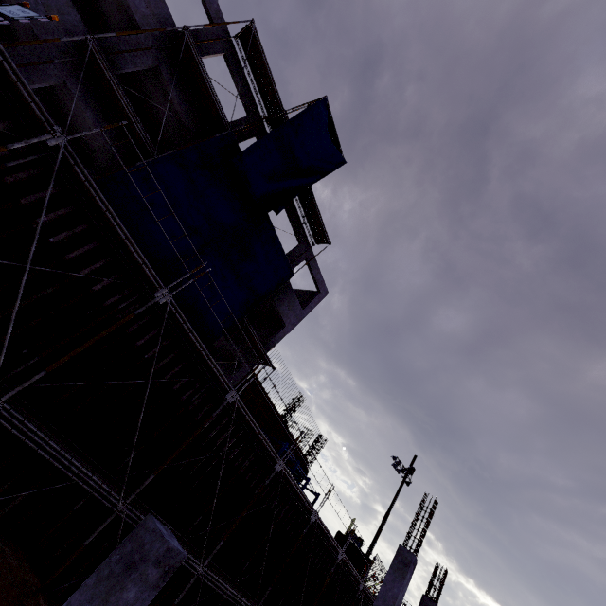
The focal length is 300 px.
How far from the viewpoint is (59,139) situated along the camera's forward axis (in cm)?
630

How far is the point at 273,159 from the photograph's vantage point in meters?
15.8

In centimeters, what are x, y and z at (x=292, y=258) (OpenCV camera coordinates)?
(-72, -299, 2014)

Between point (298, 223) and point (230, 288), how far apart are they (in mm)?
7688

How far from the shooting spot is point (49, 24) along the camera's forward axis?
35.7ft

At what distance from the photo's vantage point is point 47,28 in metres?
10.9

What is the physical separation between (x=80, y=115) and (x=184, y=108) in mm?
4349

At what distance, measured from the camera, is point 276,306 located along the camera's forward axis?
19594 millimetres

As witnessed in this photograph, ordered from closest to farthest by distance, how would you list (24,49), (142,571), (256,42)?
(142,571)
(24,49)
(256,42)

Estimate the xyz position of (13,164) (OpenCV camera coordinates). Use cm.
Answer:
(-662, -318, 694)

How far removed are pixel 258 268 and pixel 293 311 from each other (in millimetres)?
5429

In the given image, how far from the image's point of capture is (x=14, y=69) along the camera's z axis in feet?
19.0

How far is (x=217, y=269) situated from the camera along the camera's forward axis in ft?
47.4

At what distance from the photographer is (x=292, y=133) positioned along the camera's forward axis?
16547 mm

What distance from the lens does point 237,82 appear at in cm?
1627

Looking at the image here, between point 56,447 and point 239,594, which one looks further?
point 239,594

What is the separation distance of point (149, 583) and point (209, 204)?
13.0 meters

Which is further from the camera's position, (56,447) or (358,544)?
(358,544)

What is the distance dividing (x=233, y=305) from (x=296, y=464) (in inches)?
409

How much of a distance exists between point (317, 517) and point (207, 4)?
81.5ft

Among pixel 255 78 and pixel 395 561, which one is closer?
pixel 395 561

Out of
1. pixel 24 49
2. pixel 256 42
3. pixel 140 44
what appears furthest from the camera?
pixel 256 42

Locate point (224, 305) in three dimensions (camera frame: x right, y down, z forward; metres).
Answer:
(-3.84, 0.12, 14.91)
